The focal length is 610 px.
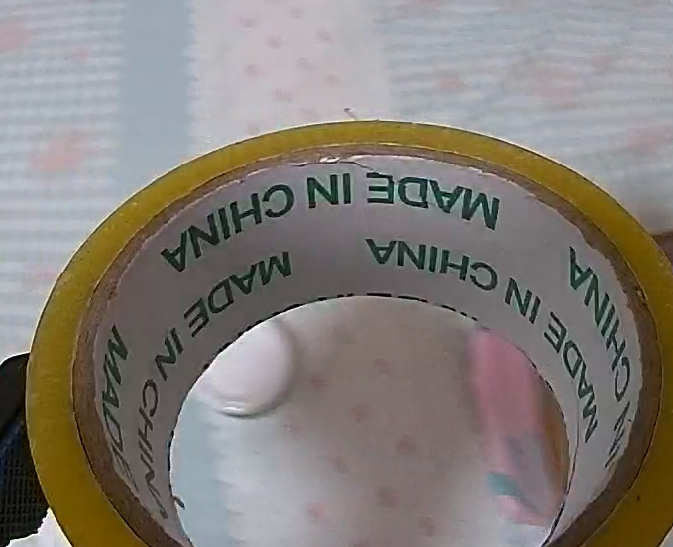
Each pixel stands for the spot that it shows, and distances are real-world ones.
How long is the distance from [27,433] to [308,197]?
0.06 meters

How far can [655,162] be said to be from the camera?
1.521ft

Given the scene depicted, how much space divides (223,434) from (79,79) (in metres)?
0.32

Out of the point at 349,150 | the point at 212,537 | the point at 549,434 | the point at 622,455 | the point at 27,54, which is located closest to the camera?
the point at 622,455

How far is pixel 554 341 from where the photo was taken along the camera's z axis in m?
0.11

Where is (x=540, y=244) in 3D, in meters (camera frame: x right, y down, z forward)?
(0.034, -0.004, 0.099)

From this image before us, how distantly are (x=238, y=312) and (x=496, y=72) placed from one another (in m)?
0.45

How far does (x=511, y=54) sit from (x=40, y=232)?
426 mm

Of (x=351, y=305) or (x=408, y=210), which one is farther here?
(x=351, y=305)

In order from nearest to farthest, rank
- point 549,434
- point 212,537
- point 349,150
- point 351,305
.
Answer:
point 349,150, point 549,434, point 212,537, point 351,305

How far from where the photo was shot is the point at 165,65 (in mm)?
484

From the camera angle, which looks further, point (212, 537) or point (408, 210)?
point (212, 537)

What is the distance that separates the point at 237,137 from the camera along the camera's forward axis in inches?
18.20

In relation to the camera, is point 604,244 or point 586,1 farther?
point 586,1

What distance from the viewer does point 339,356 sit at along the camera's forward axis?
1.341ft

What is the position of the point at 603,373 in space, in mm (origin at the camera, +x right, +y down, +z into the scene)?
(43, 18, 93)

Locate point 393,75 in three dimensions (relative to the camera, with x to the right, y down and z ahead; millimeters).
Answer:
(48, -165, 488)

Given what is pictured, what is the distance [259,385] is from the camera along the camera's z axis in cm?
35.5

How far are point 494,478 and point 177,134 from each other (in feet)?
1.13

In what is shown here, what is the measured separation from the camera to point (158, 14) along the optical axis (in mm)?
504

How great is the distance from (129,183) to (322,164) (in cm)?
38.0

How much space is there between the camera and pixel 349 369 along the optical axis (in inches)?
15.97

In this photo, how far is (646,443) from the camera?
7.0 centimetres
